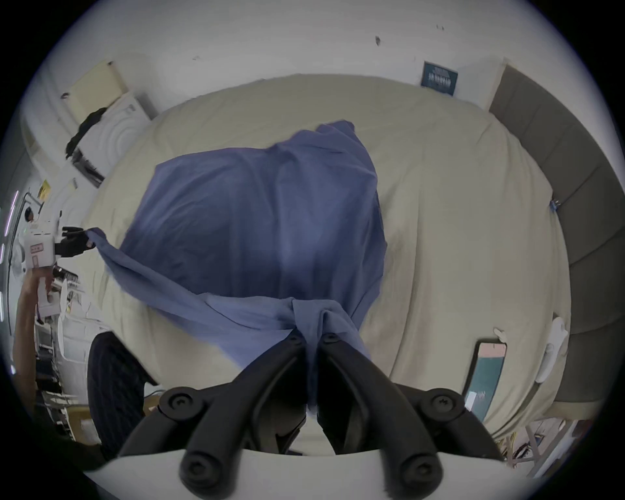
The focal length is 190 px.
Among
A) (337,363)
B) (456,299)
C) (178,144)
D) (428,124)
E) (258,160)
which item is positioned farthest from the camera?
(178,144)

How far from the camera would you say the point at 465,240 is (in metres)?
0.23

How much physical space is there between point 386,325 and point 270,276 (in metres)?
0.16

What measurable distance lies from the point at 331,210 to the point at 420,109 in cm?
47.3

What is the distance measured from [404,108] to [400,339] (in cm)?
55.8

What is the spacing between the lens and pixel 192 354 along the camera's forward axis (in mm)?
215

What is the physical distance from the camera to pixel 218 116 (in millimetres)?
473

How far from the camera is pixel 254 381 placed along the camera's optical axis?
0.06 m

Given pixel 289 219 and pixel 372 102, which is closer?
pixel 289 219

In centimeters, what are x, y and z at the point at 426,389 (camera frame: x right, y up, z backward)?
(14.8, -18.1, -16.5)

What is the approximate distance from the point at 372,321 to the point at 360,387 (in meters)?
0.17

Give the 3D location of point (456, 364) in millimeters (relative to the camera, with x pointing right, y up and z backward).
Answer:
(196, -156, -169)

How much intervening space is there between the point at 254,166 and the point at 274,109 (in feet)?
0.92

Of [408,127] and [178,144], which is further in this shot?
[178,144]

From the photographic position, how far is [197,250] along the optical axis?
263 mm

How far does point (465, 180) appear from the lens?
0.26m

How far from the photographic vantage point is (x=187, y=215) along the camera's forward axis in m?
0.29

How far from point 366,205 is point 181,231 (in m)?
0.31

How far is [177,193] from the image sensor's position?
0.30m

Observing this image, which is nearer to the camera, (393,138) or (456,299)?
(456,299)

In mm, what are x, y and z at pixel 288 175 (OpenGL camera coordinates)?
(-38, 119, -279)

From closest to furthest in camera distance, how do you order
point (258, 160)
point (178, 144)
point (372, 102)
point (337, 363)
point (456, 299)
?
point (337, 363)
point (456, 299)
point (258, 160)
point (372, 102)
point (178, 144)

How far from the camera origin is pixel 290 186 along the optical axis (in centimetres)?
27.3
